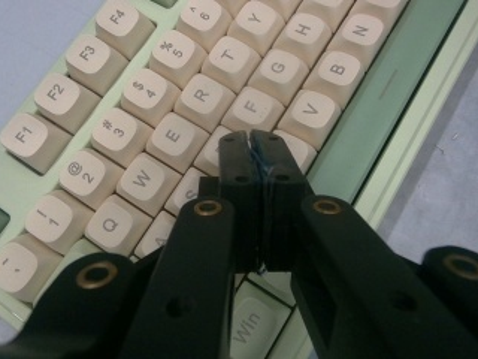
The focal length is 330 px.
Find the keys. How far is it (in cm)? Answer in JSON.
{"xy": [254, 112], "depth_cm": 11.6}
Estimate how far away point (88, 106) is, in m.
0.124
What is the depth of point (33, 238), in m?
0.112
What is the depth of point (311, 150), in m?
0.112
